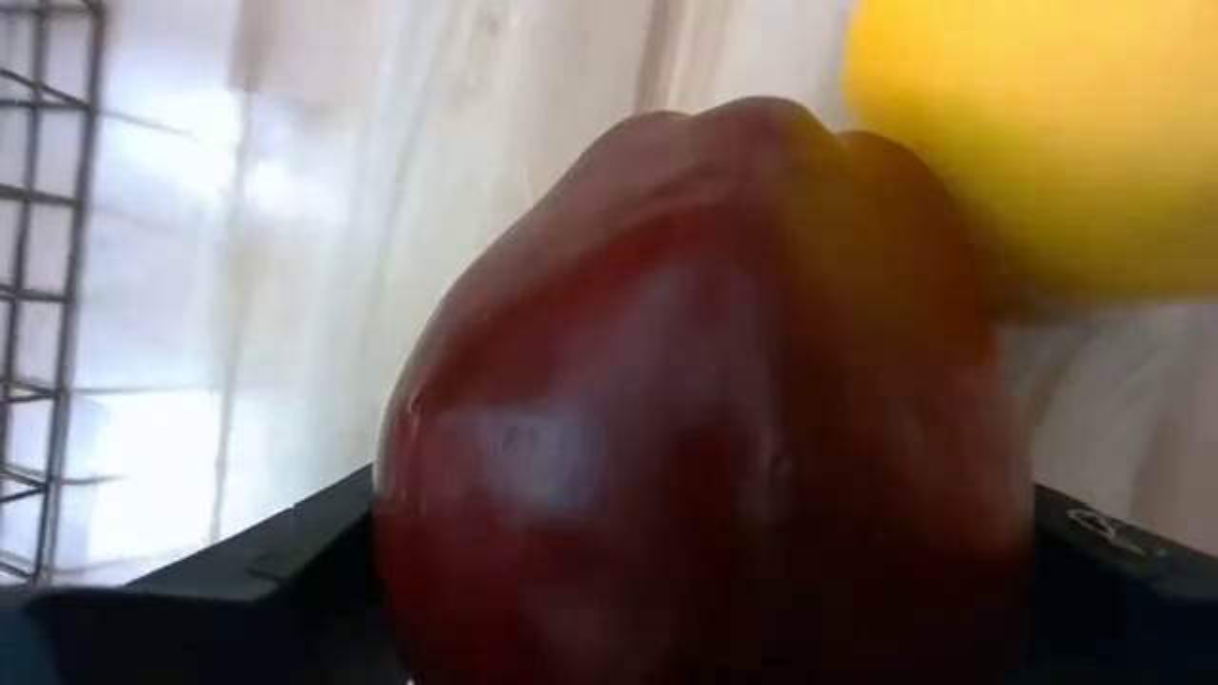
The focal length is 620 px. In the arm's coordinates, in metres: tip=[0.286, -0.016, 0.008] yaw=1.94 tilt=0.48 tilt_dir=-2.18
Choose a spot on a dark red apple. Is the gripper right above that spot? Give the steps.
Dark red apple: pixel (705, 398)
Where the gripper would land: (671, 456)
Error right in the picture ≈ 0.015 m
Error up in the picture ≈ 0.013 m
Picture right, in the arm's axes = (cos(yaw), sin(yaw)) = (cos(1.94), sin(1.94)) = (-0.361, 0.933)
Picture up, in the arm's axes = (-sin(yaw), cos(yaw)) = (-0.933, -0.361)
Move = error right × picture right + error up × picture up = 0.015 × (-0.361, 0.933) + 0.013 × (-0.933, -0.361) = (-0.018, 0.009) m
New position = tip + move = (0.286, -0.016) + (-0.018, 0.009) = (0.268, -0.007) m
Length of the move = √((-0.018)² + 0.009²) = 0.02012 m
Lined up (within 0.02 m)? 0.02012 ≥ 0.02, so no
